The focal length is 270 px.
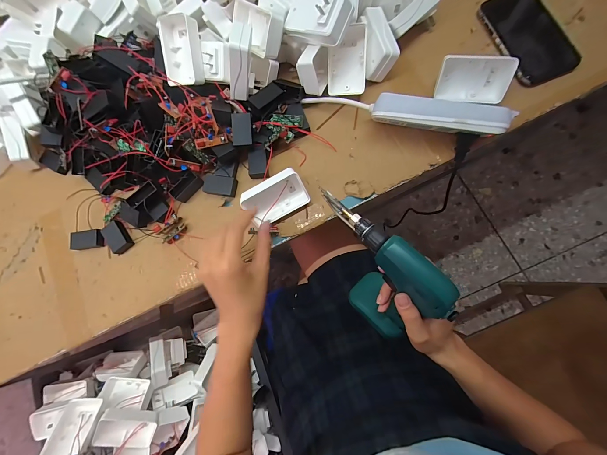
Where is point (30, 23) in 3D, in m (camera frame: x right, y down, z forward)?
(-0.459, -0.344, 0.450)

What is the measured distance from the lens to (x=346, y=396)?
418 millimetres

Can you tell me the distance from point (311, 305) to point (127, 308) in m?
0.31

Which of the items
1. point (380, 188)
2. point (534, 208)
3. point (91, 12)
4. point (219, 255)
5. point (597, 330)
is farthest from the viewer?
point (534, 208)

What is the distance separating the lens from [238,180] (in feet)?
1.42

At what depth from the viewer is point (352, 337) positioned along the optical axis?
1.514 feet

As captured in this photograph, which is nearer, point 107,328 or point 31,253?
point 107,328

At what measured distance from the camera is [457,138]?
1.244 feet

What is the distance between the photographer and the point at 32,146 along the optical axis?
1.535ft

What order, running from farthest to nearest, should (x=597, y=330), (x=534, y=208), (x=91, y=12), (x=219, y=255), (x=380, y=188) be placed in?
1. (x=534, y=208)
2. (x=597, y=330)
3. (x=91, y=12)
4. (x=380, y=188)
5. (x=219, y=255)

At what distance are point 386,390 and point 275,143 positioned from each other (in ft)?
1.38

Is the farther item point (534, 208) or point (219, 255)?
point (534, 208)

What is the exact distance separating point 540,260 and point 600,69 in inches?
33.43

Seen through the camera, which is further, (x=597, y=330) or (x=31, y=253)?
(x=597, y=330)

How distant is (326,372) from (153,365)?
32.7 centimetres

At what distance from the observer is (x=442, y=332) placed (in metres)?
0.31

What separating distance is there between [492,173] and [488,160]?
0.06m

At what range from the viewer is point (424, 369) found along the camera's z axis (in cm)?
40.0

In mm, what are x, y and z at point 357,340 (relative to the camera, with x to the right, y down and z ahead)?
(92, 194, 458)

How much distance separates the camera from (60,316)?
43.6 cm

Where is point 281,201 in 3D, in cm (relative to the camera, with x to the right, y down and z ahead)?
(-3.3, -3.9, 40.6)

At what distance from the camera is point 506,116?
13.13 inches

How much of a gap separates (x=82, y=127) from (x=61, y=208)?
152mm
